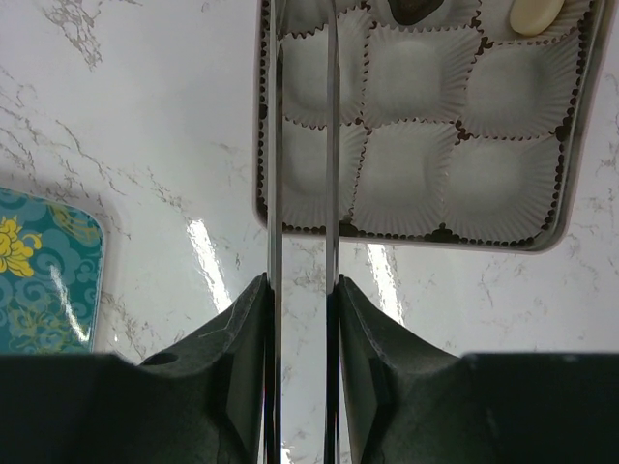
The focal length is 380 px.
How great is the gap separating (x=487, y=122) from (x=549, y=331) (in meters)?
0.173

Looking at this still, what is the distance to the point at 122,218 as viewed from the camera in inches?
11.17

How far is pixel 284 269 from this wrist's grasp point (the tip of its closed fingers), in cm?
13.9

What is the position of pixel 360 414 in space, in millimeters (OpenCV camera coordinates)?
(12, 42, 86)

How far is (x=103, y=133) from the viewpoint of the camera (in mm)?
270

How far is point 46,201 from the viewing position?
0.278 metres

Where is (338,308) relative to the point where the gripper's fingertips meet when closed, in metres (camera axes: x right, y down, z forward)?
(0.013, 0.007, -0.013)

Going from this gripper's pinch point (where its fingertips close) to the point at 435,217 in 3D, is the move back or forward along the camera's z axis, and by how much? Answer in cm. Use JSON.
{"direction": "forward", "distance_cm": 9.4}

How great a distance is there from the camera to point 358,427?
90 millimetres

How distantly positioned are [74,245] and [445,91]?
11.14 inches

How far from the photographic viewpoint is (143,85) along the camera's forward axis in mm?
260

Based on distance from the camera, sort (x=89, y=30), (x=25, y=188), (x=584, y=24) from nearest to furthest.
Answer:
(x=584, y=24) → (x=89, y=30) → (x=25, y=188)

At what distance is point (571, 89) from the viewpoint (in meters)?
0.212

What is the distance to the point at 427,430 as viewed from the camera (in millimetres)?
49

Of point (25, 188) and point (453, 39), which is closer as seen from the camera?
point (453, 39)

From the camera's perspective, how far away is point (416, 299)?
28.8cm

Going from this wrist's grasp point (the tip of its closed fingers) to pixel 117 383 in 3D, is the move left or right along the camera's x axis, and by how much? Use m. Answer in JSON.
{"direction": "left", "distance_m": 0.017}

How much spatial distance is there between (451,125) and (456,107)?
1.0 centimetres

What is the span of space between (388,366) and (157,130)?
255mm

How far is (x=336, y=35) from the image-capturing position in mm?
223

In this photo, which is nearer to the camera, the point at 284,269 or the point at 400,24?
the point at 400,24

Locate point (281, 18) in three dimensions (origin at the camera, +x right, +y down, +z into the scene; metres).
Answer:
(-0.015, -0.127, 0.222)

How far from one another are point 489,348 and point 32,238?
1.192ft

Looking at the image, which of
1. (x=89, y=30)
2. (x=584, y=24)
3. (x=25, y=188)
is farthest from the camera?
(x=25, y=188)

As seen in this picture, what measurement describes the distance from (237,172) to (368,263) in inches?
4.61

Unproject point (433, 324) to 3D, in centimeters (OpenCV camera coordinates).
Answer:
(9.7, 7.1, 29.1)

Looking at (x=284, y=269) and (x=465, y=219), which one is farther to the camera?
(x=284, y=269)
